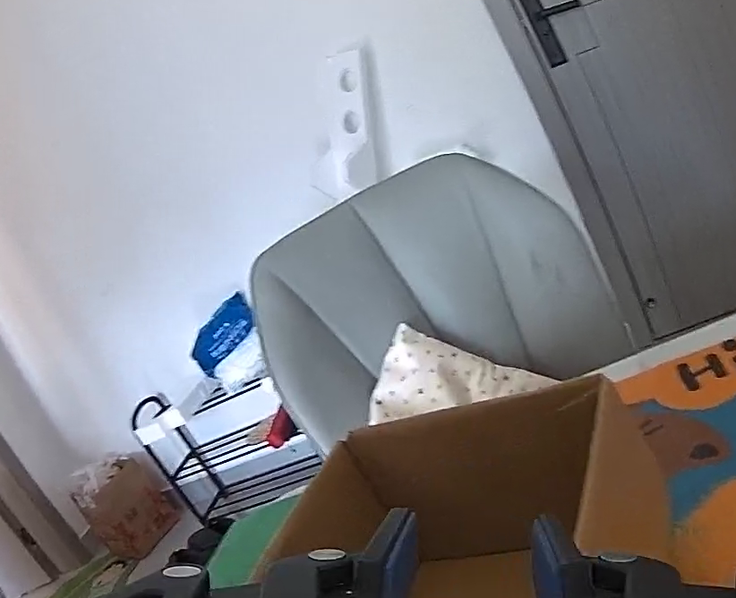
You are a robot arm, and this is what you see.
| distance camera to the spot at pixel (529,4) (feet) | 5.3 |
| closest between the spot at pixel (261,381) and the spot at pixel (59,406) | spot at pixel (261,381) |
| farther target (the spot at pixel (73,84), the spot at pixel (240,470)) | spot at pixel (240,470) |
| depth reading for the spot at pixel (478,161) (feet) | 3.0 |
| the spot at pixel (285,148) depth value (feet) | 6.2 |
